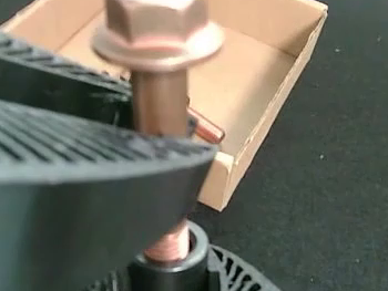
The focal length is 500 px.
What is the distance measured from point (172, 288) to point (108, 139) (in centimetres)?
5.1

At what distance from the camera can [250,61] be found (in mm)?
349

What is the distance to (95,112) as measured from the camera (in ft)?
0.330

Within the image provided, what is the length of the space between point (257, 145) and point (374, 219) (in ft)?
0.252

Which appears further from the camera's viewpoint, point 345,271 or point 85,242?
point 345,271

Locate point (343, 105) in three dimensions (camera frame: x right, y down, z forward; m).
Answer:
(0.098, -0.026, 0.332)

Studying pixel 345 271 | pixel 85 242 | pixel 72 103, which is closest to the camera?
pixel 85 242

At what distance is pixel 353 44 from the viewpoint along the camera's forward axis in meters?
0.377

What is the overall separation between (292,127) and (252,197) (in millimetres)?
62

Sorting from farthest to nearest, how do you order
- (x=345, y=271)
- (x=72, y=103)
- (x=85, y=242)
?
(x=345, y=271) > (x=72, y=103) > (x=85, y=242)

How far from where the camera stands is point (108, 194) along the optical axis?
0.062 meters

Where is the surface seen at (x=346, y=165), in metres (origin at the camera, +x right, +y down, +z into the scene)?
(0.091, 0.012, 0.299)

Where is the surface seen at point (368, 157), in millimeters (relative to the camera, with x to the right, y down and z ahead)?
(106, 7, 304)

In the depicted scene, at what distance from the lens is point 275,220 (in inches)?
10.55

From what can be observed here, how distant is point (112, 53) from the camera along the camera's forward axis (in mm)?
73

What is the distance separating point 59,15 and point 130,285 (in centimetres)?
25.2

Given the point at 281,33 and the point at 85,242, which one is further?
the point at 281,33

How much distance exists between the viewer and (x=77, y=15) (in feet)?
1.148

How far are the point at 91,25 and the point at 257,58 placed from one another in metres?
0.121

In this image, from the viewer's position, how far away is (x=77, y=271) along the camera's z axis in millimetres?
61

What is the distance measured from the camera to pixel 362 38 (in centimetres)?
38.2

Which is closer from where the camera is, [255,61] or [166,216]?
[166,216]
